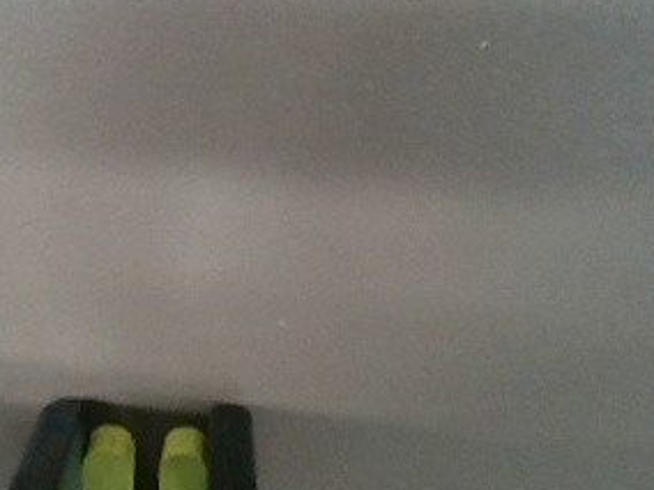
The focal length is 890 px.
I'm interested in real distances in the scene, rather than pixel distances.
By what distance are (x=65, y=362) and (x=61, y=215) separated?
1.07 inches

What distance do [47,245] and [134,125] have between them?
26 millimetres

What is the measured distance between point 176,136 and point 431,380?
61 millimetres

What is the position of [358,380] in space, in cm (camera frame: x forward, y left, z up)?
(15.9, -0.5, -2.3)

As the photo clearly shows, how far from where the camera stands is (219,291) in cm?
15.1

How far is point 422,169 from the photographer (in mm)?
146

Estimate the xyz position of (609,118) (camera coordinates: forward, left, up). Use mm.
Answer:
(146, -44, 20)

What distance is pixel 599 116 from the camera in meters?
0.14

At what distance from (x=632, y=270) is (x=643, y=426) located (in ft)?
0.10

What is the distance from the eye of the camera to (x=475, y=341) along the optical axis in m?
0.16

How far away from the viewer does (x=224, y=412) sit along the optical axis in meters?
0.16

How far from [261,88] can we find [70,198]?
0.120ft

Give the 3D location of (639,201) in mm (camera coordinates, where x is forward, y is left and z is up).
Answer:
(151, -50, 8)

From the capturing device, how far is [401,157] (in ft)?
0.48

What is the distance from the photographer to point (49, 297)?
0.491ft

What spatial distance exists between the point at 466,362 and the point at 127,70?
0.248 feet

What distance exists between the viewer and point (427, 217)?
0.15 metres

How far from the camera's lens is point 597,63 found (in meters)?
0.14

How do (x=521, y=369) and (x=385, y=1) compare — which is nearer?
(x=385, y=1)

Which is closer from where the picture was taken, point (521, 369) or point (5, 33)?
point (5, 33)
